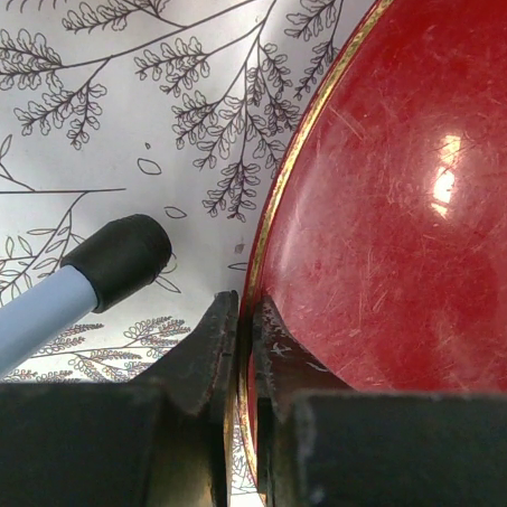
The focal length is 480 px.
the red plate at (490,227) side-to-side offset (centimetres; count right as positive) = +7.9
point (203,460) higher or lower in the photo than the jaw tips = lower
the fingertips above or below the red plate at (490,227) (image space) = below
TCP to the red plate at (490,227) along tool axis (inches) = 0.8
